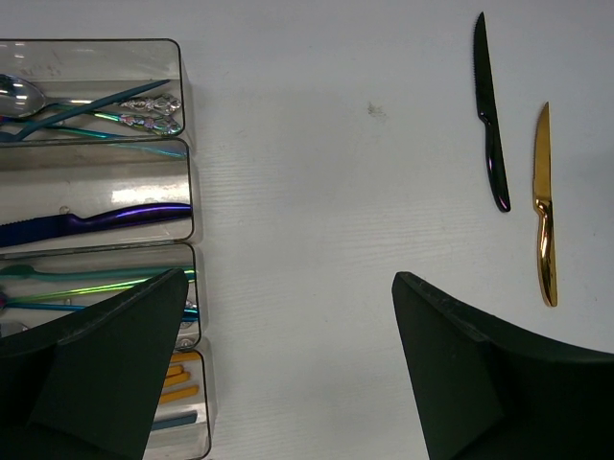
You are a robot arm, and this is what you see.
What's the distance to the black knife located at (491, 116) from the camera position, in millimeters?
381mm.
How far away does the blue knife located at (105, 218) sit from the point where this was shot, in millimeters?
Looks like 316mm.
How far into the scene is the spot at pixel (370, 355), counting from the camera, in millimeters?
Depth: 345mm.
Depth to the spot at pixel (327, 125), please. Use millimeters.
Depth: 358mm.
Range to the spot at pixel (322, 381), in millimeters?
About 336mm.
What's the distance to the spot at pixel (116, 174) from the camera position, in millimeters?
About 323mm.
i need the depth for the spot at pixel (189, 40)
Use millimeters.
Somewhere near 345mm.
